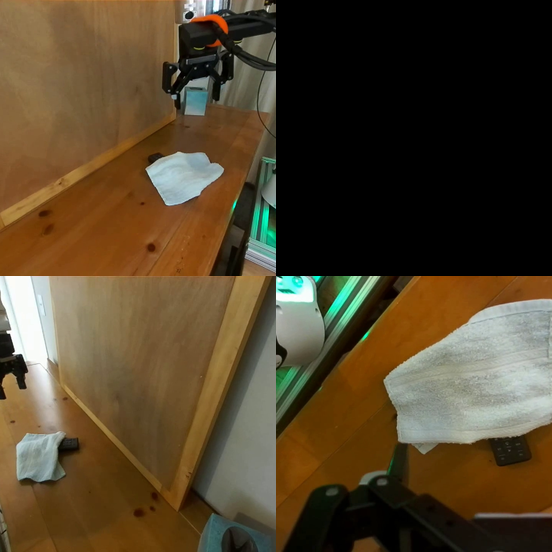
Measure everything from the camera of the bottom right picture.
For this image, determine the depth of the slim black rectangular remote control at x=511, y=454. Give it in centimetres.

around 39.3 centimetres

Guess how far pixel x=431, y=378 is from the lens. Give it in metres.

around 0.359 metres

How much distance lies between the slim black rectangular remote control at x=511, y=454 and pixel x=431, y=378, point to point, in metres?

around 0.160 metres

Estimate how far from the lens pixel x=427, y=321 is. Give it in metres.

around 0.361 metres

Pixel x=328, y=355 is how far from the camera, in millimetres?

around 521 millimetres

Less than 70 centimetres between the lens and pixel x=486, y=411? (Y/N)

Y

